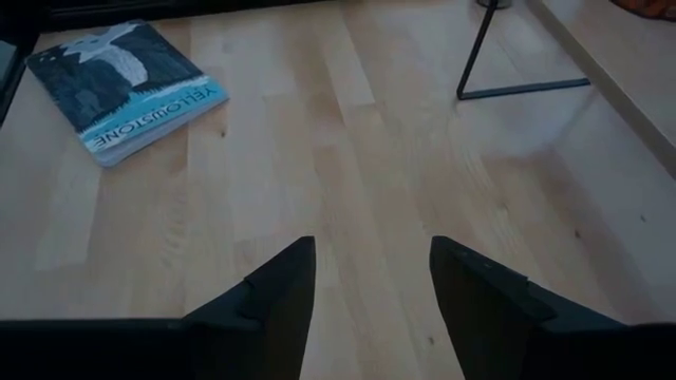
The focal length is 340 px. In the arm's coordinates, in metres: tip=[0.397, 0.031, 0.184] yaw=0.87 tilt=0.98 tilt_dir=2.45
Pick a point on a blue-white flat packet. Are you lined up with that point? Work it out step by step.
Blue-white flat packet: at (127, 84)
Spot straight below the gripper: (355, 355)
Offset right in the picture ≈ -0.267 m
Offset up in the picture ≈ 0.289 m
Picture right, in the arm's axes = (cos(yaw), sin(yaw)) = (cos(0.87), sin(0.87)) = (0.645, 0.764)
Picture up, in the arm's axes = (-sin(yaw), cos(yaw)) = (-0.764, 0.645)
Move = offset right · picture right + offset up · picture up = -0.267 · (0.645, 0.764) + 0.289 · (-0.764, 0.645) = (-0.393, -0.018) m
Target = tip + move = (0.397, 0.031) + (-0.393, -0.018) = (0.004, 0.013) m
Length of the move = √((-0.393)² + (-0.018)²) = 0.393 m
Lined up (within 0.02 m)? 0.393 ≥ 0.02, so no
